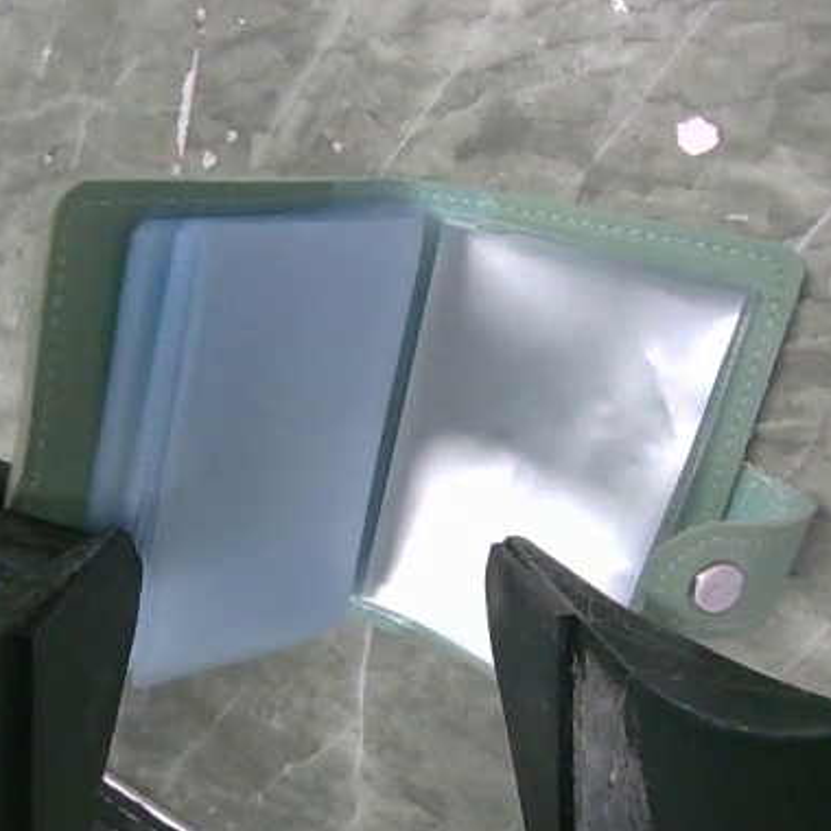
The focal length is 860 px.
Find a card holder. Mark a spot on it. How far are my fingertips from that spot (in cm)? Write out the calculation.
Where the fingertips would meet: pixel (326, 543), depth ≈ 14.9 cm
Card holder: pixel (320, 388), depth ≈ 15.9 cm
Forward = object depth - fingertip depth = 15.9 - 14.9 = 1.0 cm
Right of the fingertips ≈ -0.1 cm
Down from the fingertips ≈ -2.8 cm
Distance = √(forward² + right² + down²) = √(1.0² + (-0.1)² + (-2.8)²) = 3.0 cm
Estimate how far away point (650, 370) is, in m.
0.169
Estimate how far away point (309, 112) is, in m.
0.194
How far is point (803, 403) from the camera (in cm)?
16.1
